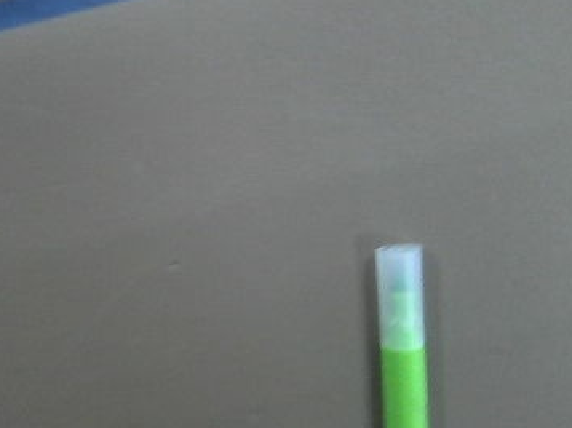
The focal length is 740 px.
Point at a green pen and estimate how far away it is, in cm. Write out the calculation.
Location: (400, 262)
Endpoints: (384, 420), (427, 418)
Apparent size = sqrt((427 - 384)^2 + (420 - 418)^2) = 43 px
True size: about 1.6 cm
Depth = focal length * true size / apparent size = 740 * 1.6 / 43 = 27.5 cm
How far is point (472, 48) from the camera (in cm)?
26.0
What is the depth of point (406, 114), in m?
0.263
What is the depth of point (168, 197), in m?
0.263
